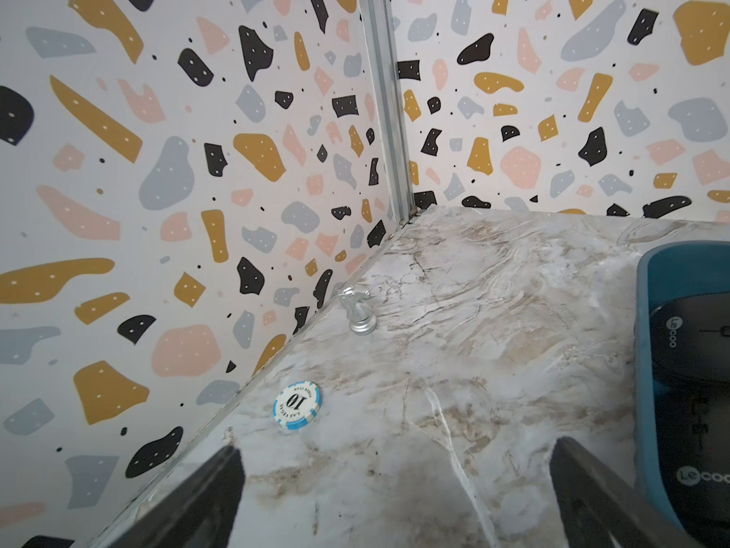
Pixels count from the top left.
Question: find the forward offset of the teal bin at <684, 269> from the fingertips along the gripper's axis
(Unit: millimeters) A rough figure will do. Say it as you would aloud.
Answer: One hundred fifty-six millimetres.

Question: What's the sideways correction so the jaws line up with the teal bin at <684, 269>? (Unit: millimeters) A rough figure will do. Say it as you would aloud.
Answer: Right two hundred twenty-eight millimetres.

Question: Robot, how far forward along the approach axis is the blue-and-white poker chip at <297, 402> from your fingertips? (Unit: millimeters) A rough figure will do. Say it as you would aloud.
Answer: One hundred twenty-eight millimetres.

Question: lateral offset of the blue-and-white poker chip at <297, 402> from the end effector's fingertips. (Unit: millimeters) A rough figure will do. Say it as you would aloud.
Answer: Left seventy-nine millimetres.

